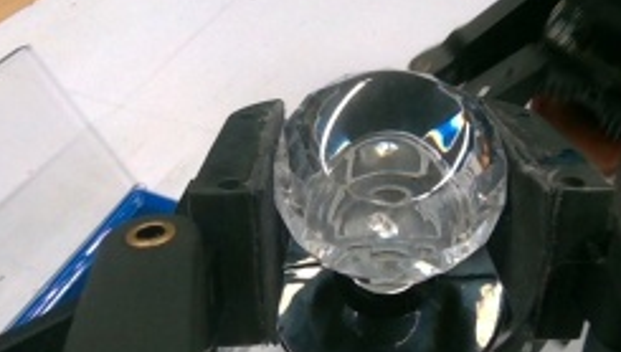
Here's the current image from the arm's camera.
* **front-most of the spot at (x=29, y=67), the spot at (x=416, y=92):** The spot at (x=416, y=92)
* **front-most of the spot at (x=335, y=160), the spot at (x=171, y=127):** The spot at (x=335, y=160)
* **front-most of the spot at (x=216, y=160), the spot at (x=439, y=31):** The spot at (x=216, y=160)
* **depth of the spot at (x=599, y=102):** 7 inches
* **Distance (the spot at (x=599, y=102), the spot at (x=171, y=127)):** 10 inches
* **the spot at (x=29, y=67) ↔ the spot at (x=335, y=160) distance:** 8 inches
